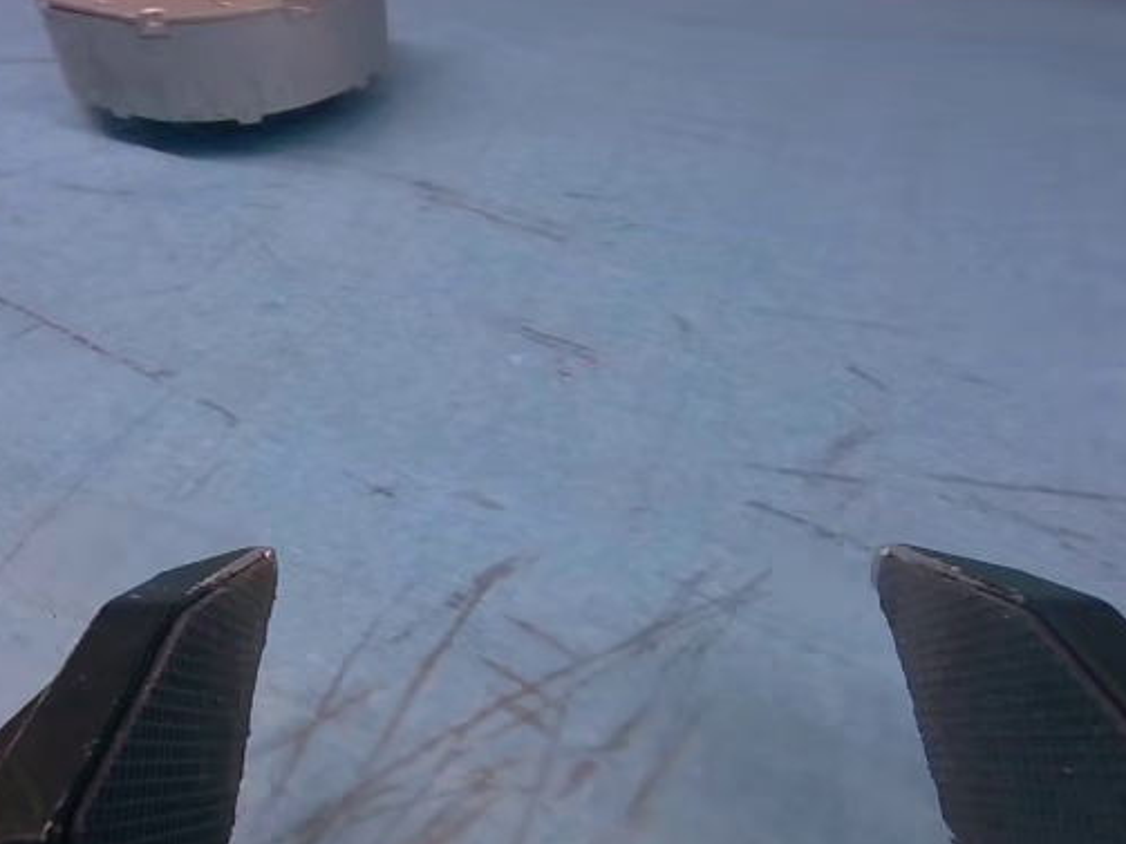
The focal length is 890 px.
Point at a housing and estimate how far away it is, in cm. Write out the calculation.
Pixel: (213, 30)
Opposite edges: (48, 30), (386, 30)
Span in pixels = 386 - 48 = 338 px
True span ≈ 9.0 cm
Distance = focal length × true span / span in pixels = 890 × 9.0 / 338 = 23.7 cm
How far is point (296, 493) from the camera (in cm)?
14.9
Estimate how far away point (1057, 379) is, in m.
0.173
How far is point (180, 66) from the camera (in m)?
0.225
